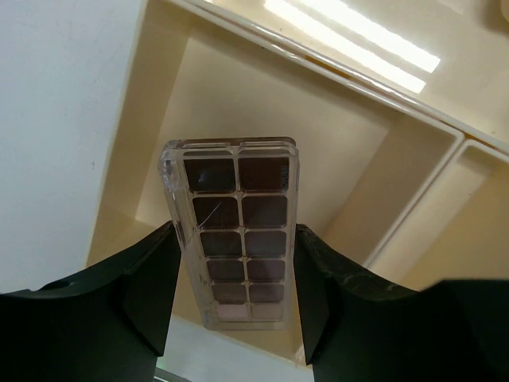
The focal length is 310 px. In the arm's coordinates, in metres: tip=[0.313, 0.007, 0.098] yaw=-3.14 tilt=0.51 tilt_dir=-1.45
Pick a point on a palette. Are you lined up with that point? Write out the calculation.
Palette: pixel (231, 189)
Going straight down, the gripper lands at: (237, 229)
Gap right in the picture ≈ 0.000 m
Gap up in the picture ≈ 0.027 m
Picture right, in the arm's axes = (cos(yaw), sin(yaw)) = (cos(-3.14), sin(-3.14)) = (-1.000, -0.002)
Picture up, in the arm's axes = (-sin(yaw), cos(yaw)) = (0.002, -1.000)
Move = gap right × picture right + gap up × picture up = 0.000 × (-1.000, -0.002) + 0.027 × (0.002, -1.000) = (0.000, -0.027) m
New position = tip + move = (0.313, 0.007) + (0.000, -0.027) = (0.313, -0.020) m
Length of the move = √(0.000² + (-0.027)²) = 0.027 m
Lined up (within 0.02 m)? 0.027 ≥ 0.02, so no
